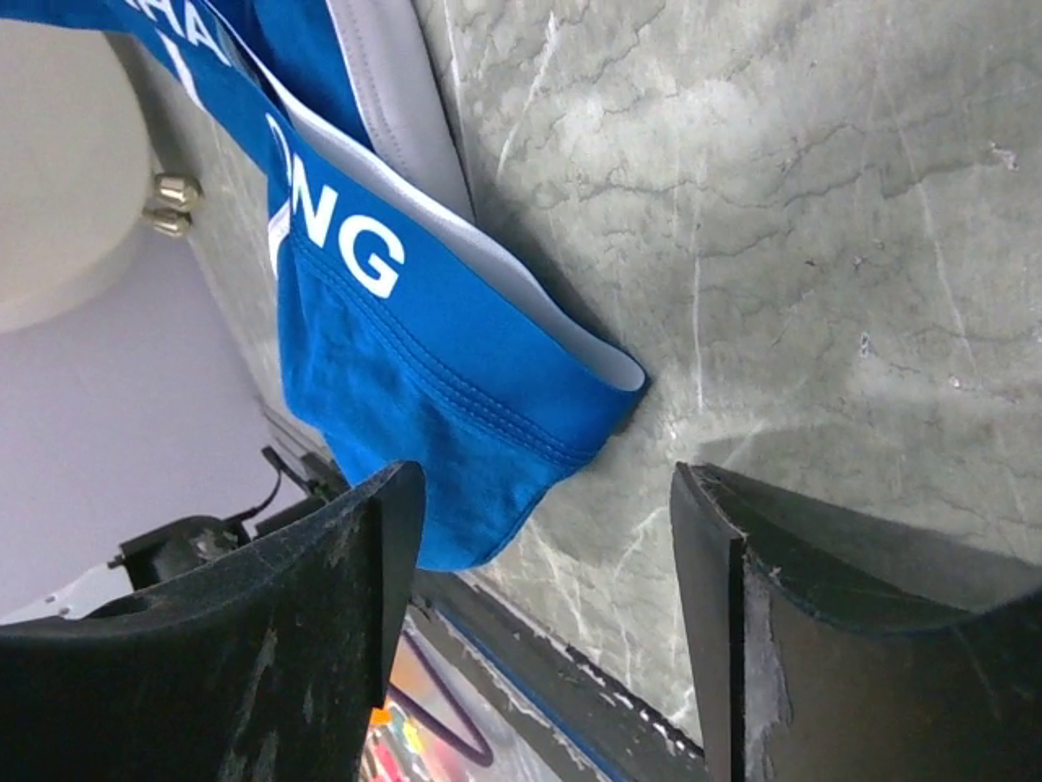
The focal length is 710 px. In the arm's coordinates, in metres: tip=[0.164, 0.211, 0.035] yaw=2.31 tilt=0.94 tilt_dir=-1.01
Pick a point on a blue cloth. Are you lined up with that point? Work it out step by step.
Blue cloth: pixel (432, 382)
Where the gripper would land, going straight down: (593, 452)
Gap right in the image: about -0.036 m
Gap up in the image: about 0.005 m
Image right, in the arm's axes = (cos(yaw), sin(yaw)) = (cos(2.31), sin(2.31)) = (-0.674, 0.739)
Image up, in the arm's axes = (-sin(yaw), cos(yaw)) = (-0.739, -0.674)
Move = gap right * image right + gap up * image up = -0.036 * (-0.674, 0.739) + 0.005 * (-0.739, -0.674) = (0.021, -0.030) m
Target = tip + move = (0.164, 0.211) + (0.021, -0.030) = (0.185, 0.181) m
Length of the move = sqrt(0.021^2 + (-0.030)^2) = 0.037 m
Lined up (within 0.02 m)? 0.037 >= 0.02, so no
